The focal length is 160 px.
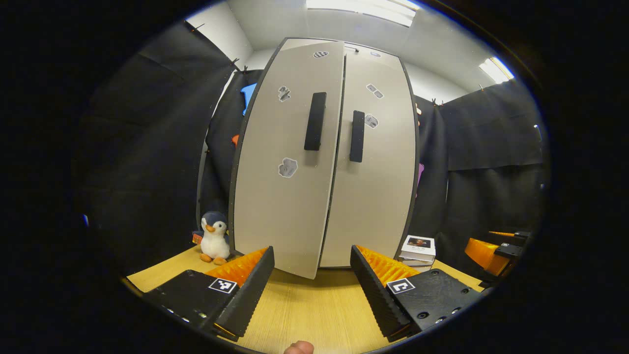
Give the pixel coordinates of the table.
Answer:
(304, 314)

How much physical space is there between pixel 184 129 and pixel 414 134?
1.093 metres

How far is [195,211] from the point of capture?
0.805 metres

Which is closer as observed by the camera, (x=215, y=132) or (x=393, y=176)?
(x=393, y=176)

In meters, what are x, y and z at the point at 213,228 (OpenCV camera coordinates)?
(-0.336, 0.188, 0.426)

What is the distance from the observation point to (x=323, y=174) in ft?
0.973

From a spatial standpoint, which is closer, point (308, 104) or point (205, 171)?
point (308, 104)

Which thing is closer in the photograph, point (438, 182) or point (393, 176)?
point (393, 176)

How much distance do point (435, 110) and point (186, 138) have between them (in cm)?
178.6

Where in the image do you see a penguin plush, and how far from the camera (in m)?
(214,239), 0.425 m

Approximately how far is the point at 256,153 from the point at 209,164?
0.805 metres

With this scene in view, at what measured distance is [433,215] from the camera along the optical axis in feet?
2.842

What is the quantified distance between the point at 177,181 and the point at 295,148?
2.686ft

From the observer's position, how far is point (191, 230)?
2.460 feet

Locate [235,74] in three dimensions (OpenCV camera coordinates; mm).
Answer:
(-683, -1043, 963)

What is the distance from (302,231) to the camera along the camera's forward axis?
0.998ft

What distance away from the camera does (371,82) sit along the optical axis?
31.7cm

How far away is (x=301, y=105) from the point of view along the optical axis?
0.320 metres

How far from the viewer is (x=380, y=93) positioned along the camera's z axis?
0.323m

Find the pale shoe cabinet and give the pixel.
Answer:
(373,196)
